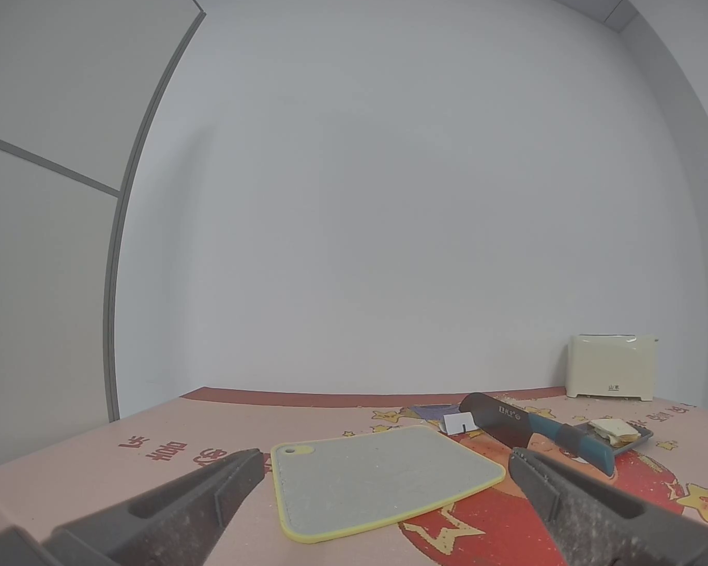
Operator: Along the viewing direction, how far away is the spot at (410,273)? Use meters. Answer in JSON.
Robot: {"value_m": 0.699}
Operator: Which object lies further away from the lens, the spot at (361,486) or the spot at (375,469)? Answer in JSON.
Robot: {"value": "spot at (375,469)"}
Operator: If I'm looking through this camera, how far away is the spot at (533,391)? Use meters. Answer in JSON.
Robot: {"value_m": 0.595}
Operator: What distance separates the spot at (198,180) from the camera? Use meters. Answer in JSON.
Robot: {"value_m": 0.782}
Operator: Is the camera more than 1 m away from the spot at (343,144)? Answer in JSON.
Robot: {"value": false}
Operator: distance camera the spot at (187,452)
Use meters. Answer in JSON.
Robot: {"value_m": 0.296}
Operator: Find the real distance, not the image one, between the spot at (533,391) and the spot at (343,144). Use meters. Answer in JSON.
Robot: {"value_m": 0.890}
